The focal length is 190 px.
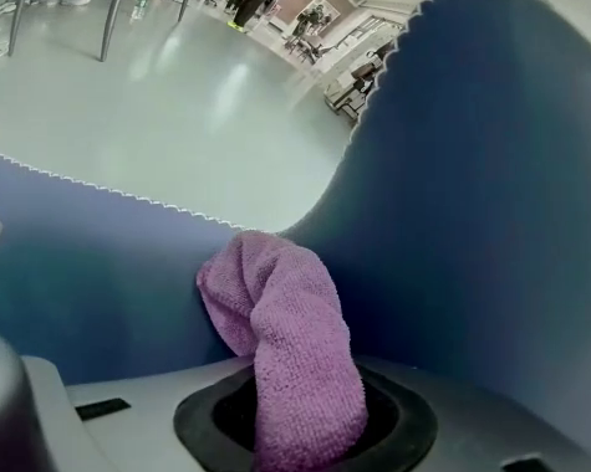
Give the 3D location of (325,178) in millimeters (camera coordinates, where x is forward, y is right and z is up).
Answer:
(1415, 225, 449)

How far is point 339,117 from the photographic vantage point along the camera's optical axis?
225.3cm

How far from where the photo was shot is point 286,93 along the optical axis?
5.641 ft

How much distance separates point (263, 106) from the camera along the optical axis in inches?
53.63

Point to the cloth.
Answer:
[295, 353]

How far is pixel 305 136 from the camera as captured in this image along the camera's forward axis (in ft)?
5.073

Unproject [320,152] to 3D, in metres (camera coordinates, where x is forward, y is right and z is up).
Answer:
(1.560, 0.207, 0.730)

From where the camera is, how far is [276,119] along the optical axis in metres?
1.393

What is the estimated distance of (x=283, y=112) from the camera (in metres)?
1.500

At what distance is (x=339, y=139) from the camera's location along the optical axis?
189.5cm

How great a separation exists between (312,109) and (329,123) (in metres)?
0.233

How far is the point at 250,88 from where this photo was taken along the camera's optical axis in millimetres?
1374
